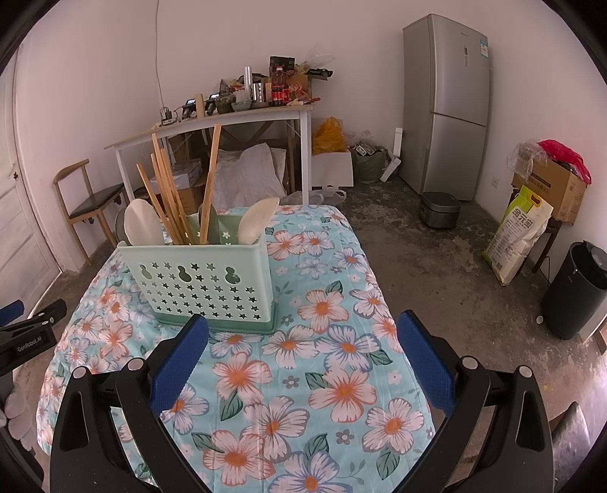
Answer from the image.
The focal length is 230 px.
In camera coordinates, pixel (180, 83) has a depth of 1732 mm.
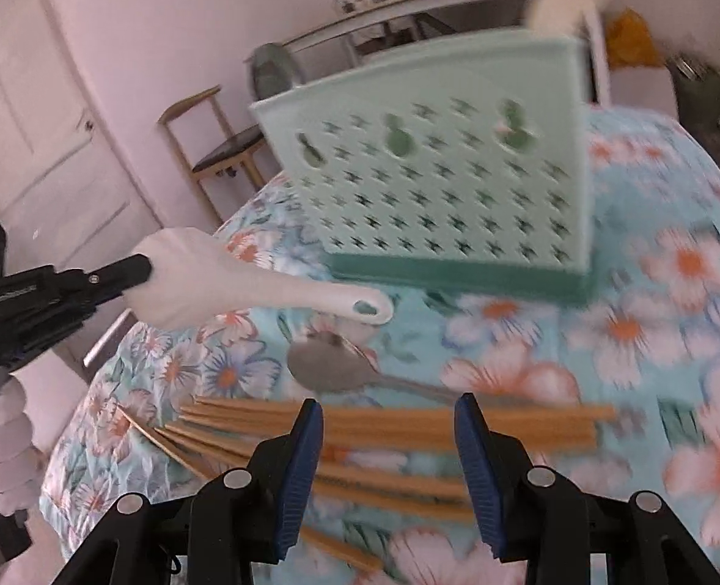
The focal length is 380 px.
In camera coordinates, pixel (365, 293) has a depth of 216 mm.
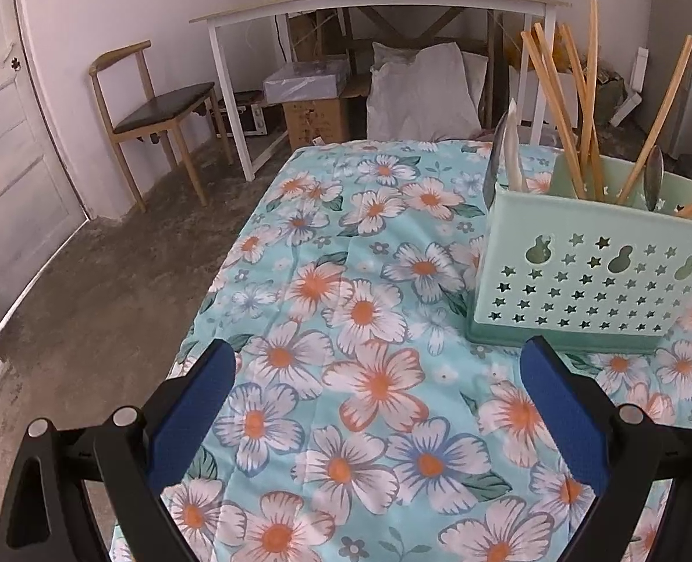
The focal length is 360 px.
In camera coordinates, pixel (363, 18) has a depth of 1705 mm.
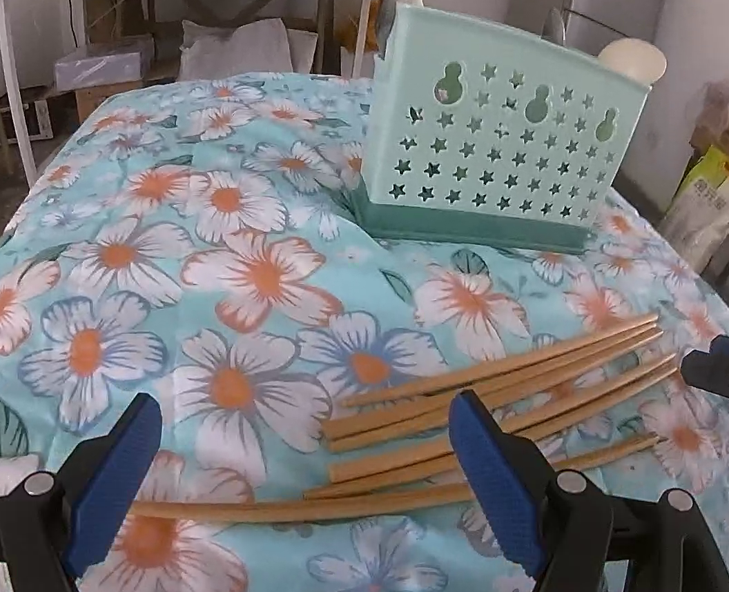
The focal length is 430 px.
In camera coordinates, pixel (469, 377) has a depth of 185 mm.
